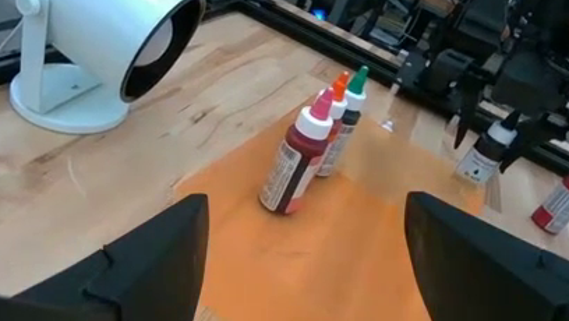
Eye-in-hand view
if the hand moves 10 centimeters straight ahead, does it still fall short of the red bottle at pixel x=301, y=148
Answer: yes
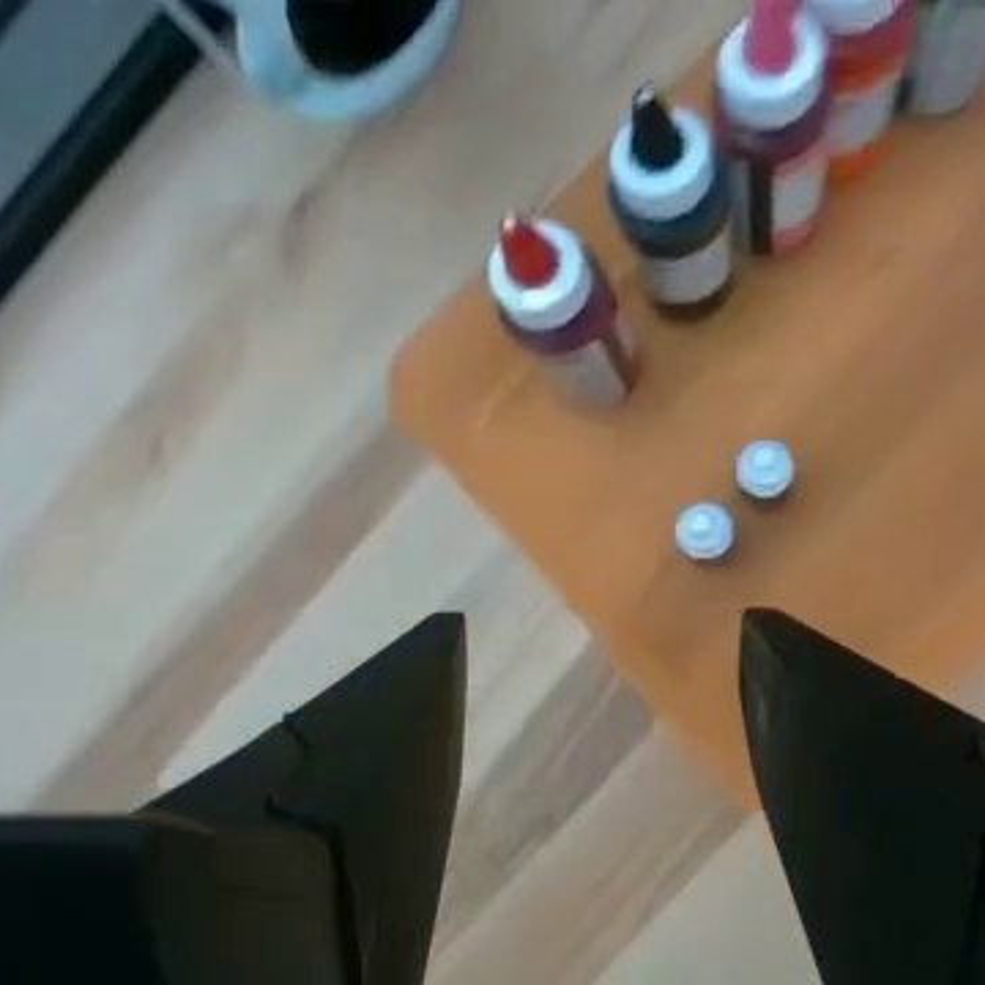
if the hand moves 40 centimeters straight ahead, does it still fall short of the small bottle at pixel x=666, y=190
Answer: no
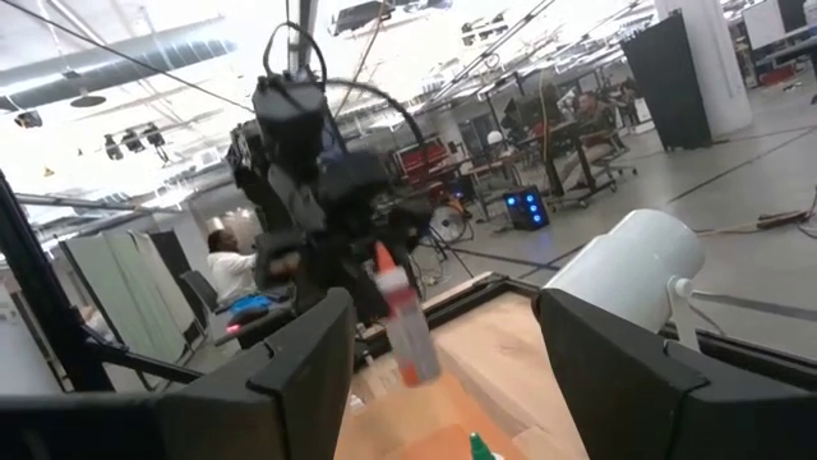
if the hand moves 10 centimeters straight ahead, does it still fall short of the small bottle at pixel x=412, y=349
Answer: yes
